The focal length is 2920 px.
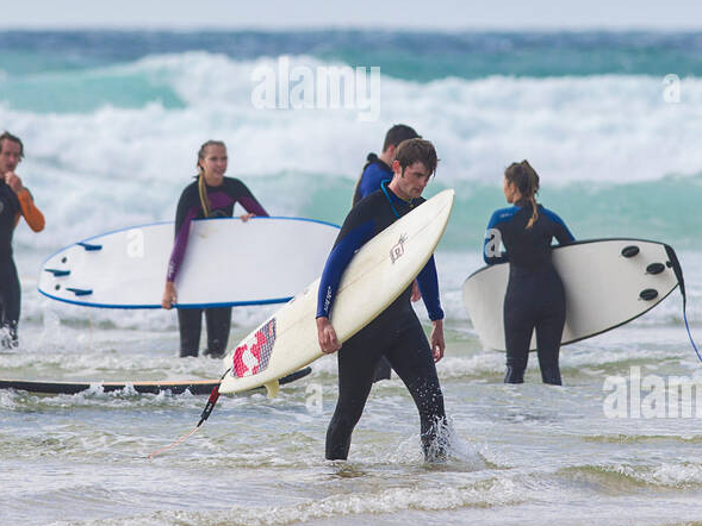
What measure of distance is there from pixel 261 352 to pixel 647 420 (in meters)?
3.42

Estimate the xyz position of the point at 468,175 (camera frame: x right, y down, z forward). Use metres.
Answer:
(1.81, -1.34, 44.85)

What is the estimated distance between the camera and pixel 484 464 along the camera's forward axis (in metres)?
14.4

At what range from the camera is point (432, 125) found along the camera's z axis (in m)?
50.7

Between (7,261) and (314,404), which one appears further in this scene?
(7,261)

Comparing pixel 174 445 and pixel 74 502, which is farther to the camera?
pixel 174 445

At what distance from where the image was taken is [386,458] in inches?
573

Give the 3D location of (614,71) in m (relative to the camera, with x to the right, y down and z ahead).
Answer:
(6.44, -4.68, 71.39)

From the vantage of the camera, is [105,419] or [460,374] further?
[460,374]

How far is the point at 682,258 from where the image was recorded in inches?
1318

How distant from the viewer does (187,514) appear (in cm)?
1252

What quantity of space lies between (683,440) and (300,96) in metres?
46.2

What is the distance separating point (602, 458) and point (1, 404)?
14.6 feet

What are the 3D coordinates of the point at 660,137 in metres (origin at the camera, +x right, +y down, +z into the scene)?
(4.93, -2.00, 46.46)

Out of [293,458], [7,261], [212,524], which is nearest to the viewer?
[212,524]

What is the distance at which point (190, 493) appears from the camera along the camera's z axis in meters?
13.5

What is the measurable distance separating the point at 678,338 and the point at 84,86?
40.5 meters

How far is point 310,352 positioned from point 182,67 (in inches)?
2000

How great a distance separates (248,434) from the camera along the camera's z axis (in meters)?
16.3

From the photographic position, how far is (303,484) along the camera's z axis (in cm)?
1374

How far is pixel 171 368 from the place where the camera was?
69.6 ft

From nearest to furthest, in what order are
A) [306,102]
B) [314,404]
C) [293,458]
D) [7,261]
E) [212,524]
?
[212,524]
[293,458]
[314,404]
[7,261]
[306,102]

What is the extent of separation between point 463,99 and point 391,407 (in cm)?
3865
